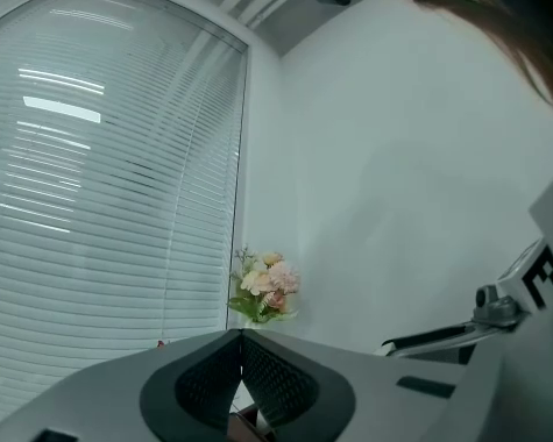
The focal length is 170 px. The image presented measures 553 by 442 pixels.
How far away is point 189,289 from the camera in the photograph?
14.17 inches

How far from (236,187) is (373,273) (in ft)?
1.533

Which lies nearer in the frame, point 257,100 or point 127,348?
point 127,348

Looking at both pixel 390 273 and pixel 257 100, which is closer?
pixel 390 273

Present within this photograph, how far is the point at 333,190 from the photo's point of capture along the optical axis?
64.4cm

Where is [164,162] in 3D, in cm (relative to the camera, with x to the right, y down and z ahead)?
(-27.4, -15.8, 38.3)

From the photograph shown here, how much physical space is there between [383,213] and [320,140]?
40.7 cm

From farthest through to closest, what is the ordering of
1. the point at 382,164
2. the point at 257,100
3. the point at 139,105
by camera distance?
1. the point at 257,100
2. the point at 382,164
3. the point at 139,105

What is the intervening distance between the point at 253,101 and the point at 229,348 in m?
0.837

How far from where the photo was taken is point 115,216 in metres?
0.271

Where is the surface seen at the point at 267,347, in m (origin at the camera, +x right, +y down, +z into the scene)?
(-0.002, 0.062, 0.074)

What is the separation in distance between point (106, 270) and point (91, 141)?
29.5cm

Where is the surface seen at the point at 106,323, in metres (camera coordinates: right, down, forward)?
(-0.323, 0.194, 0.203)

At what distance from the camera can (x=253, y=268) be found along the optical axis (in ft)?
1.164

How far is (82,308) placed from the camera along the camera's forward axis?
6.94 inches

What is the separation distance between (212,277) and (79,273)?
30.4 cm

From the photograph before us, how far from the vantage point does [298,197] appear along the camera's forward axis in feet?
2.404

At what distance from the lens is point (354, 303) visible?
19.12 inches

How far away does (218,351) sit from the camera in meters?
0.066

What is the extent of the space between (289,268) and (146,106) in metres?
0.556

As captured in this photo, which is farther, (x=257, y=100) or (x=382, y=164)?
(x=257, y=100)

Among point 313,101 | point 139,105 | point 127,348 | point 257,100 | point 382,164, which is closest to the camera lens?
point 127,348

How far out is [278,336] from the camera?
0.300ft
